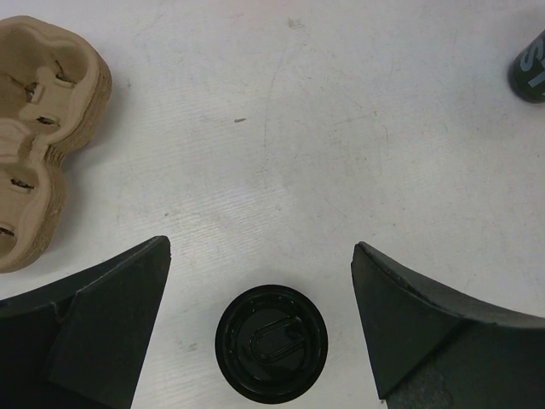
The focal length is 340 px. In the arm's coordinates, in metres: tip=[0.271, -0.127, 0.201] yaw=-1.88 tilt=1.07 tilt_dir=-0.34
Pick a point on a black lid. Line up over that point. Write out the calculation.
Black lid: pixel (271, 336)
Going straight down, the gripper lands at: (255, 259)
Gap right in the picture: about 0.013 m
Gap up in the picture: about -0.065 m
Picture right, in the arm's axes = (cos(yaw), sin(yaw)) = (cos(-1.88), sin(-1.88)) = (-0.304, -0.953)
Picture up, in the arm's axes = (-sin(yaw), cos(yaw)) = (0.953, -0.304)
Move = gap right * picture right + gap up * picture up = 0.013 * (-0.304, -0.953) + (-0.065) * (0.953, -0.304) = (-0.066, 0.007) m
Goal = tip + move = (0.271, -0.127) + (-0.066, 0.007) = (0.205, -0.120) m
Distance to move = sqrt((-0.066)^2 + 0.007^2) = 0.066 m
Lined up to begin with (within 0.02 m)? 0.066 >= 0.02, so no
